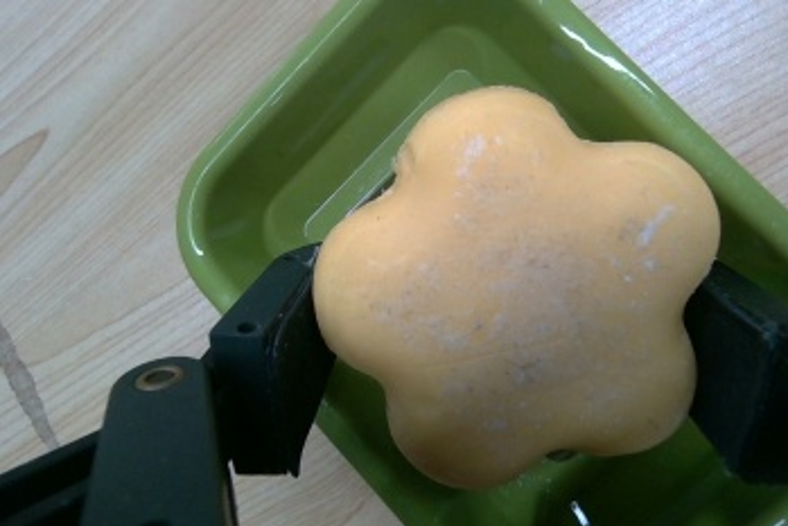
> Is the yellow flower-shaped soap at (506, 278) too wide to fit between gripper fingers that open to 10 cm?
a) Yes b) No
b) No
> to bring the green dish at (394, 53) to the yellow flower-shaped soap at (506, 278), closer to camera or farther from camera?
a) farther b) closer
b) closer
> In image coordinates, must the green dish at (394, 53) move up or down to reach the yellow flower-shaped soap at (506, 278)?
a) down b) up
a) down
